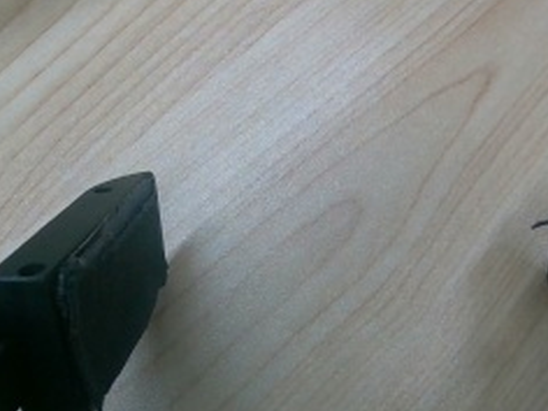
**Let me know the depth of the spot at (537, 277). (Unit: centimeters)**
9.7 cm

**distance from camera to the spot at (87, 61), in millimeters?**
130 mm

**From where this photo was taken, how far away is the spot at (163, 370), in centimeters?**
9.6 cm

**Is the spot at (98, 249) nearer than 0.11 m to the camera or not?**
yes

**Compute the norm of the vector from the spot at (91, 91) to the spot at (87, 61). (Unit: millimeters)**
10 mm

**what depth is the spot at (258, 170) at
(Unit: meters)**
0.113 m

